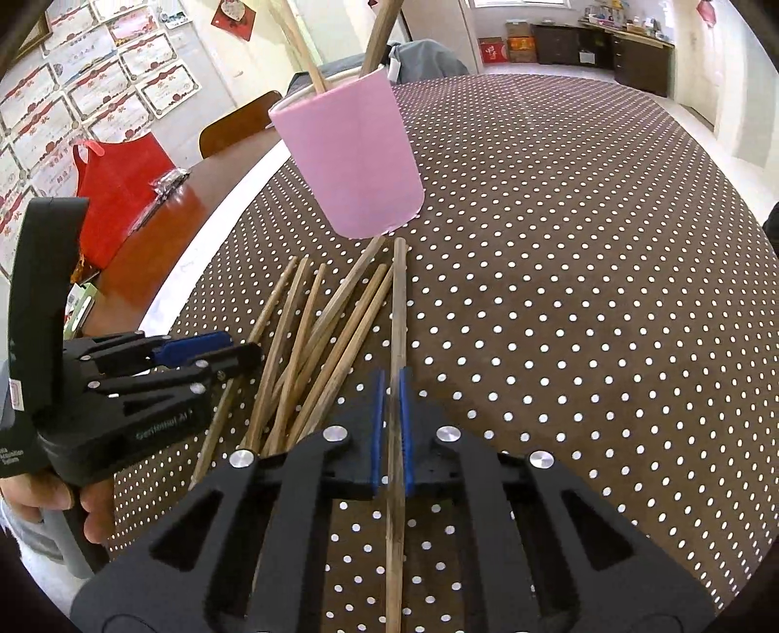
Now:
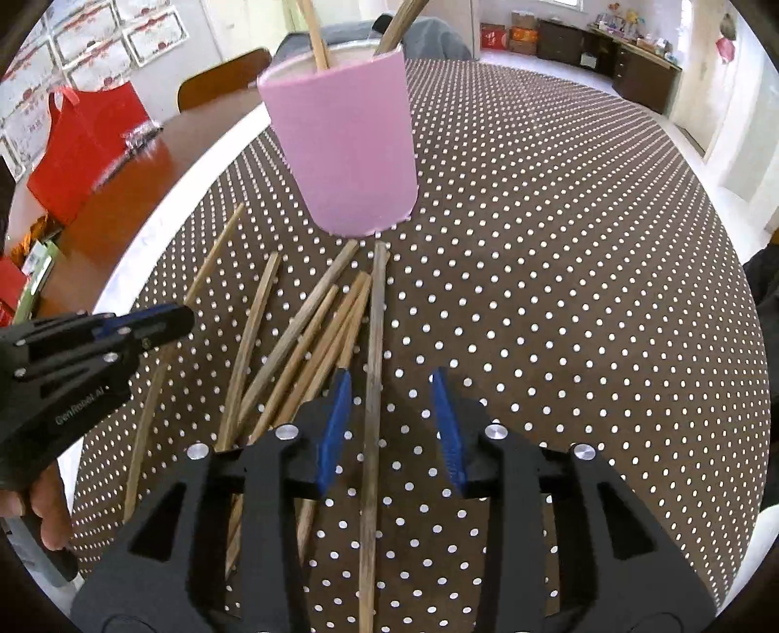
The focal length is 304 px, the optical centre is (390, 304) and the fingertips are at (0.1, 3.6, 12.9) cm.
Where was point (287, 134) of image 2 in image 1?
[300, 156]
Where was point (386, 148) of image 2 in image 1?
[383, 152]
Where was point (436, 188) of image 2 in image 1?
[441, 188]
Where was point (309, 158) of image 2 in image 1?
[319, 170]
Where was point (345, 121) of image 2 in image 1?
[344, 133]
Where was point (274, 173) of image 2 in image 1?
[297, 197]
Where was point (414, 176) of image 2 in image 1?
[419, 179]
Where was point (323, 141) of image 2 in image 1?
[328, 153]
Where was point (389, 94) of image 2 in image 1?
[379, 105]
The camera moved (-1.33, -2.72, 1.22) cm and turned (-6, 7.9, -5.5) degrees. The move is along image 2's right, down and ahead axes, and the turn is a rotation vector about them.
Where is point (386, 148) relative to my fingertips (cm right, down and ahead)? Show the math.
Match in image 1: (383, 152)
Lens distortion: small
Without the rotation = (383, 152) rotated by (6, -7.9, 5.5) degrees = (356, 106)
Disparity in y = 106 − 148 = -42 px
Pixels from centre = 106 − 304 = -198 px
Depth = (focal length × move down − pixels from centre × move ahead) / disparity = (304 × (-2.72) − (-198) × 1.22) / (-42) = (-826.88 − (-241.56)) / (-42) = -585.32 / (-42) = 13.9 cm
Right of the camera ≈ -0.2 cm
Down from the camera ≈ -7.9 cm
Offset = (right, down, depth) − fingertips = (-0.2, -7.9, 13.9) − (0.1, 3.6, 12.9) = (-0.3, -11.5, 1.0) cm
Between the fingers? no
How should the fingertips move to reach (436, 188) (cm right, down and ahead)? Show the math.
Match in image 1: (441, 188)
Lens distortion: small
Without the rotation = (441, 188) rotated by (6, -7.9, 5.5) degrees = (413, 156)
Disparity in y = 156 − 188 = -32 px
Pixels from centre = 156 − 304 = -148 px
Depth = (focal length × move down − pixels from centre × move ahead) / disparity = (304 × (-2.72) − (-148) × 1.22) / (-32) = (-826.88 − (-180.56)) / (-32) = -646.32 / (-32) = 20.2 cm
Right of the camera ≈ 3.3 cm
Down from the camera ≈ -8.2 cm
Offset = (right, down, depth) − fingertips = (3.3, -8.2, 20.2) − (0.1, 3.6, 12.9) = (3.2, -11.8, 7.3) cm
Between the fingers? no
